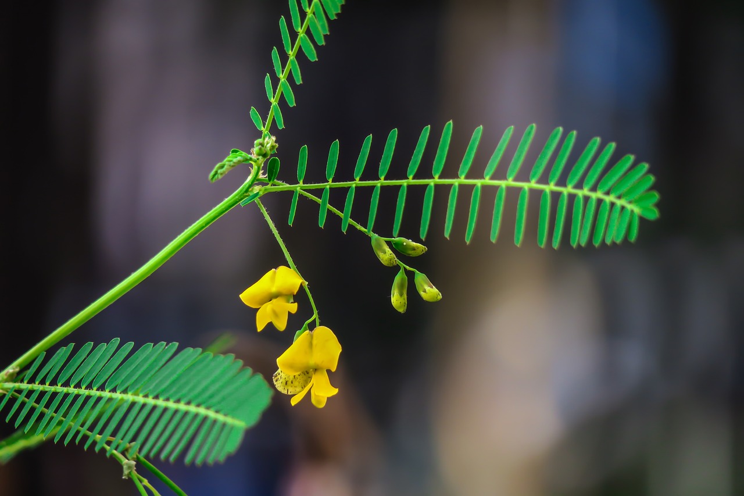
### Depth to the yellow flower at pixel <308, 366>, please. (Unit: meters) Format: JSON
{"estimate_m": 0.196}

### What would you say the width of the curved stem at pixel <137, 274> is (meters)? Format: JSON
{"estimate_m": 0.002}

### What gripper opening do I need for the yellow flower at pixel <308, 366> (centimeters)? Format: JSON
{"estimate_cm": 1.5}

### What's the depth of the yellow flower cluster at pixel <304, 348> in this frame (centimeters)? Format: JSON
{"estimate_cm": 19.4}

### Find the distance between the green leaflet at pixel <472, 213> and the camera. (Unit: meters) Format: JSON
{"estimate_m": 0.185}

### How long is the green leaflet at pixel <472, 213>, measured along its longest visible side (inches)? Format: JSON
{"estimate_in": 0.5}

